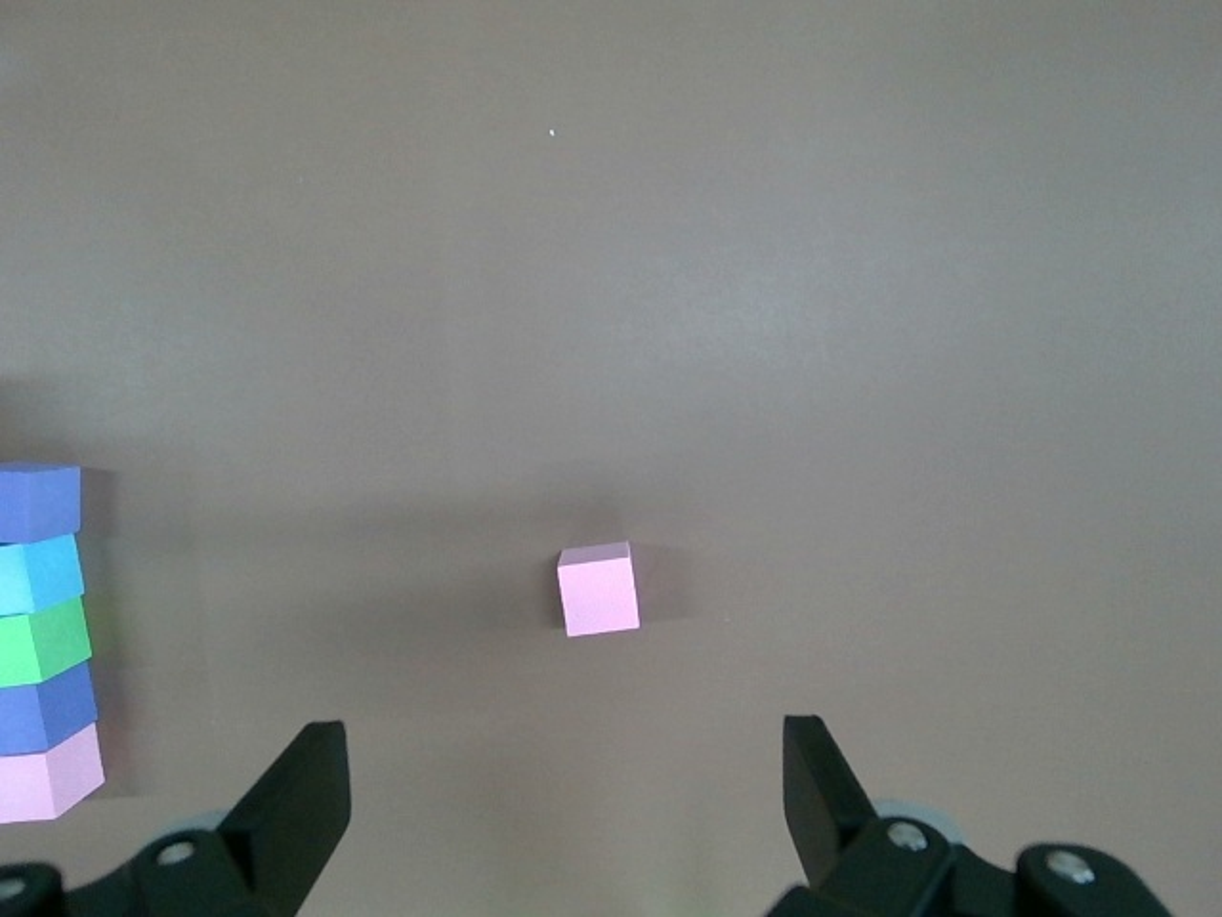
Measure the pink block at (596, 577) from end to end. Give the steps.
Actual size ~ 7.0 cm
Edges: (592, 547), (603, 631)
Size in pixels = sqrt((603 - 592)**2 + (631 - 547)**2) = 85 px
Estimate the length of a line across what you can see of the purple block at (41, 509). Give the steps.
Actual size ~ 6.4 cm
Edges: (41, 465), (41, 539)
Size in pixels = 539 - 465 = 74 px
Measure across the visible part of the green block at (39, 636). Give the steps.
Actual size ~ 5.9 cm
Edges: (33, 613), (50, 678)
Size in pixels = sqrt((50 - 33)**2 + (678 - 613)**2) = 67 px
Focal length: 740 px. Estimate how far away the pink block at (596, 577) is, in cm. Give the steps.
Distance = focal length * actual size / size in pixels = 740 * 7.0 / 85 = 60.9 cm
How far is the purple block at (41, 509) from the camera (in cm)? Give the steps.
Distance = focal length * actual size / size in pixels = 740 * 6.4 / 74 = 64.0 cm
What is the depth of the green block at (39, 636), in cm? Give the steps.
Distance = focal length * actual size / size in pixels = 740 * 5.9 / 67 = 65.2 cm
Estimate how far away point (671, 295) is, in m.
0.635
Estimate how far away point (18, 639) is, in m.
0.617
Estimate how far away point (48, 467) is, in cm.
64.9
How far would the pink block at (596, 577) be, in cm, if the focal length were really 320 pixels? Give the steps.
Distance = focal length * actual size / size in pixels = 320 * 7.0 / 85 = 26.4 cm
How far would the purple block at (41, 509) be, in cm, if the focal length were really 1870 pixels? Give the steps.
Distance = focal length * actual size / size in pixels = 1870 * 6.4 / 74 = 161.7 cm
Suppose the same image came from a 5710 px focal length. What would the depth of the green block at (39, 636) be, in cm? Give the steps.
Distance = focal length * actual size / size in pixels = 5710 * 5.9 / 67 = 502.8 cm
